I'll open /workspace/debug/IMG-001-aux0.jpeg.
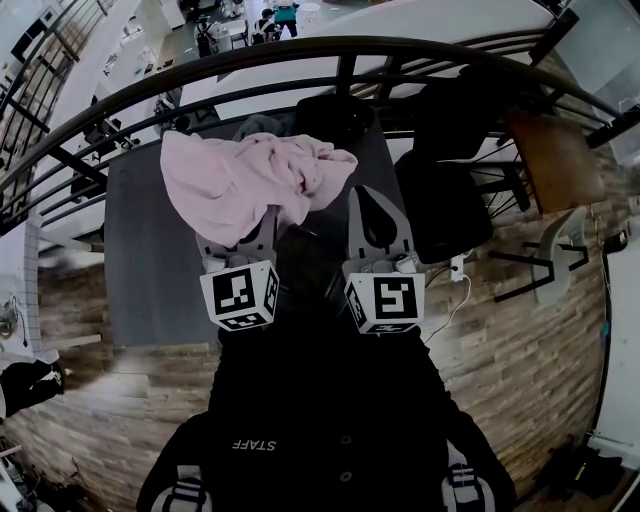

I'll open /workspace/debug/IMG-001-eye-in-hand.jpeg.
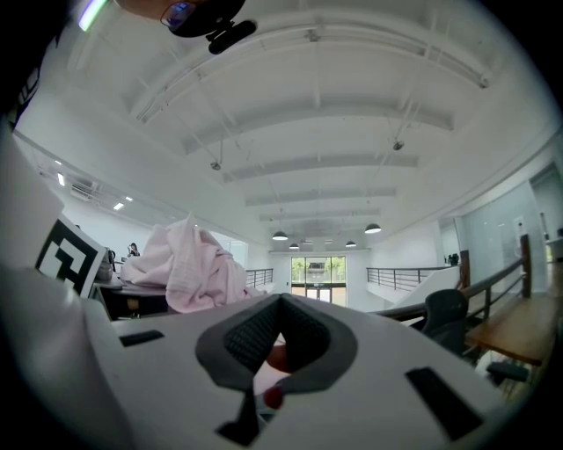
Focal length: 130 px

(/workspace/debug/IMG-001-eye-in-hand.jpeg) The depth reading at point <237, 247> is 571 cm.
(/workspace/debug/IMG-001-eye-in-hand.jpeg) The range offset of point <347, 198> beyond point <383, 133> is 223 cm.
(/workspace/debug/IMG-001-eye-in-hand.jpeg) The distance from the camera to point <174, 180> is 229 cm.
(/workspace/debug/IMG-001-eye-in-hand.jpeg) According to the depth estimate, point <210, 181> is 329 cm from the camera.
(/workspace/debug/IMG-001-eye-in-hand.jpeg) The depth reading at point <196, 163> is 269 cm.
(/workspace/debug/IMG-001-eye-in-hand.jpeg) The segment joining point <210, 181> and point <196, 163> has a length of 66 cm.
